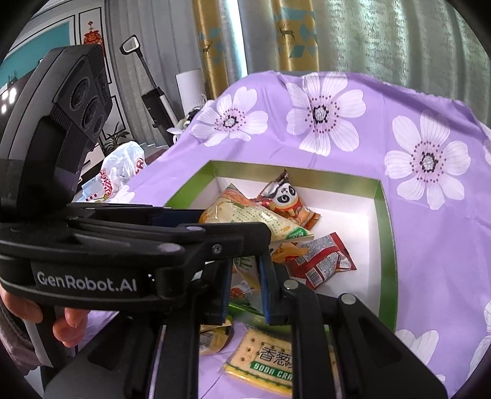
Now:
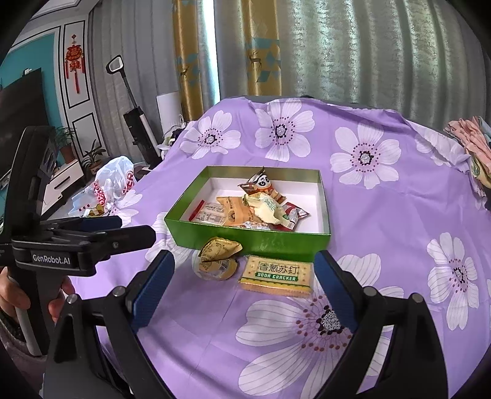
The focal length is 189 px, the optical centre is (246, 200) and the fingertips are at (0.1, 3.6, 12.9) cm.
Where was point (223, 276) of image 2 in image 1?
[203, 353]
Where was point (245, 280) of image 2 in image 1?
[233, 371]
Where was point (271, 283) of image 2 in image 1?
[272, 383]
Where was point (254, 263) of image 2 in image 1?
[254, 344]
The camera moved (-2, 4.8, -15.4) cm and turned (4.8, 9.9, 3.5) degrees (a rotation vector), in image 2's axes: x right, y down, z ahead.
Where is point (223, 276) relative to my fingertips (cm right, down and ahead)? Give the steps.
Same point in image 1: (203, 353)
Lens distortion: too large to triangulate
Estimated depth ~ 26.7 cm
Right of the camera ~ -3.5 cm
Down from the camera ~ 11.5 cm
Offset = (right, down, depth) - fingertips = (-3.5, 11.5, 26.7) - (0.1, 3.6, 12.9) = (-3.6, 7.9, 13.8) cm
Between the fingers? no
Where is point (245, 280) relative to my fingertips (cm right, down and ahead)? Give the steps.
Same point in image 1: (233, 371)
Lens distortion: too large to triangulate
Estimated depth ~ 25.5 cm
Right of the camera ~ -0.2 cm
Down from the camera ~ 11.6 cm
Offset = (right, down, depth) - fingertips = (-0.2, 11.6, 25.5) - (0.1, 3.6, 12.9) = (-0.3, 8.0, 12.6) cm
Between the fingers? no
